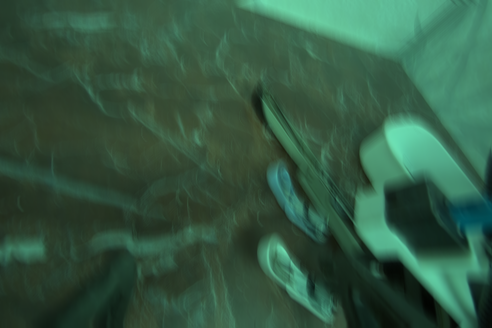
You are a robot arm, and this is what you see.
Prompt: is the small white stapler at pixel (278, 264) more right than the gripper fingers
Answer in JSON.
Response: {"estimate": true}

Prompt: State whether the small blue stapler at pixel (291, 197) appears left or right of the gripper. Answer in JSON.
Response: {"estimate": "right"}

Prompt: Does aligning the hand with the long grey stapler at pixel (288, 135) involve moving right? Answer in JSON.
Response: {"estimate": true}

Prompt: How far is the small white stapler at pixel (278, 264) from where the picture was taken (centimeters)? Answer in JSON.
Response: {"estimate_cm": 20.5}

